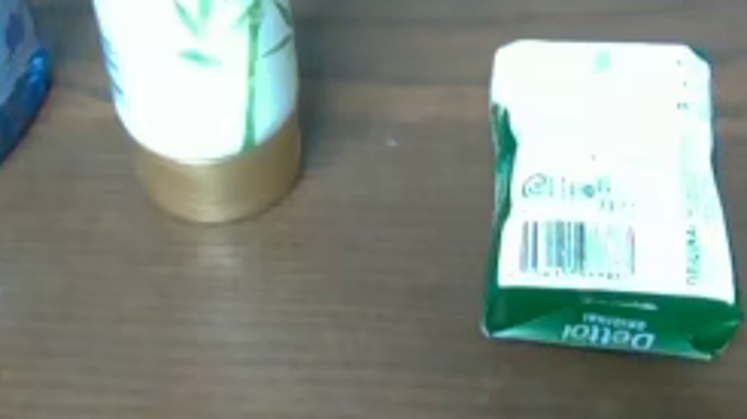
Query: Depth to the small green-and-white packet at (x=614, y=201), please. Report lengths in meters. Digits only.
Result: 0.23
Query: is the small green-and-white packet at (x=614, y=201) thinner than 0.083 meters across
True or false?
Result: true
